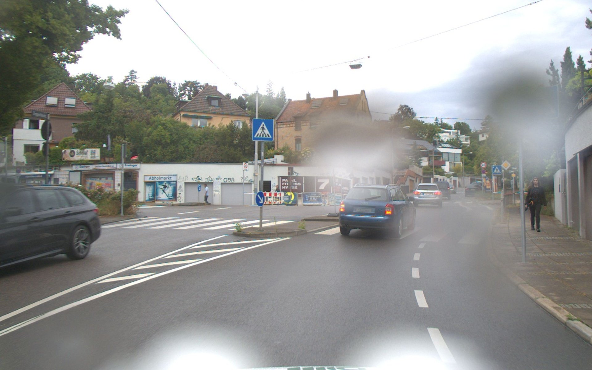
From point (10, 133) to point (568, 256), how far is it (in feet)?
48.0

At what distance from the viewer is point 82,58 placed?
18.4 metres

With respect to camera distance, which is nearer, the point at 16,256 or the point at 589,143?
the point at 16,256

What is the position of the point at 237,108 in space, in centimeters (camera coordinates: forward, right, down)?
(6369, -805, -902)

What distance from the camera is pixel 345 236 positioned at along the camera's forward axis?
547 inches

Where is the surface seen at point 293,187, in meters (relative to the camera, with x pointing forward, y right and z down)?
(37.51, -0.55, 0.36)

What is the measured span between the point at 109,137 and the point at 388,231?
119 feet

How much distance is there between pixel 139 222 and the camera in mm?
18587

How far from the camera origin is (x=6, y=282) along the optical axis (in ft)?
25.4

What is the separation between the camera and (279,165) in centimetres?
4361

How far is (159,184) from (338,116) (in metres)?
34.0

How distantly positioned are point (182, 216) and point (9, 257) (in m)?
13.0

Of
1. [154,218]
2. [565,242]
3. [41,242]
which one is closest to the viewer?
[41,242]

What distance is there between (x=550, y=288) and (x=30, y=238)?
8.40 meters

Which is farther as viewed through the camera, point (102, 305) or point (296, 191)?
point (296, 191)

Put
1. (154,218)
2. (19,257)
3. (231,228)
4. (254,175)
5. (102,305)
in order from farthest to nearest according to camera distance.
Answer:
(254,175) → (154,218) → (231,228) → (19,257) → (102,305)

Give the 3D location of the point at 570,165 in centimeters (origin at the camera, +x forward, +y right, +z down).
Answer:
(1574, 852, -49)

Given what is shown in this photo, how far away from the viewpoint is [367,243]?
12.7 m

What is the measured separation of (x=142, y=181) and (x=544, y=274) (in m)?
37.8

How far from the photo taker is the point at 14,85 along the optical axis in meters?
13.6

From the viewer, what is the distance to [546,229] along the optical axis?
1574 centimetres

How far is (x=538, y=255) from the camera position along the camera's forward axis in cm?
1036

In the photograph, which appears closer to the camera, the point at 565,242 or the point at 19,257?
the point at 19,257
